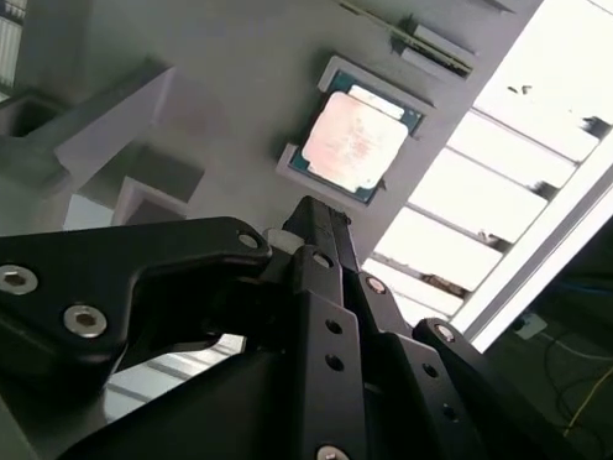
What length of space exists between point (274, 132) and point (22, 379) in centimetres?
20.9

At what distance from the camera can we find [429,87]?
0.246 metres

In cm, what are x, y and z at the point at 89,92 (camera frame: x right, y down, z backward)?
(-11.4, -7.2, -25.3)

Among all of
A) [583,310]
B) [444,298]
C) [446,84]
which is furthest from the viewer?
[583,310]

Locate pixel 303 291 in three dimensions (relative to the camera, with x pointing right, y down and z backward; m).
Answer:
(-0.001, 0.013, -0.101)

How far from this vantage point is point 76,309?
0.231 feet

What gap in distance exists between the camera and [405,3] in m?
0.229

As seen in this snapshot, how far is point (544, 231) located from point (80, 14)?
27.5 centimetres

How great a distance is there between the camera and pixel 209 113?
0.256m

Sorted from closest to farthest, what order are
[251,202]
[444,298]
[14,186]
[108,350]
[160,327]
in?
[108,350]
[160,327]
[14,186]
[251,202]
[444,298]

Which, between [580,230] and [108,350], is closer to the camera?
[108,350]

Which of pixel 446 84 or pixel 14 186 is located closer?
pixel 14 186

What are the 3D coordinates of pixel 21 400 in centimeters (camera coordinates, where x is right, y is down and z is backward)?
(-3.9, 2.4, -6.5)

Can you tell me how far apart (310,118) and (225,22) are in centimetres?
6.2

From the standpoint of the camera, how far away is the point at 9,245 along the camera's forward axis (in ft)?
0.247

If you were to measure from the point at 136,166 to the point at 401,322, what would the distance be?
18.0 centimetres

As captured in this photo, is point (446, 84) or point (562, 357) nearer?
point (446, 84)

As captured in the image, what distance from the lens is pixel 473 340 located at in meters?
0.330

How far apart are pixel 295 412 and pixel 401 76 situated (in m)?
0.209

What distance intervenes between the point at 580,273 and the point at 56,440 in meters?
1.349

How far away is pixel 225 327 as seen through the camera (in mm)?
111

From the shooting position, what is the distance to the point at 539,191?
280mm

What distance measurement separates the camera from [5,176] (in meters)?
0.126
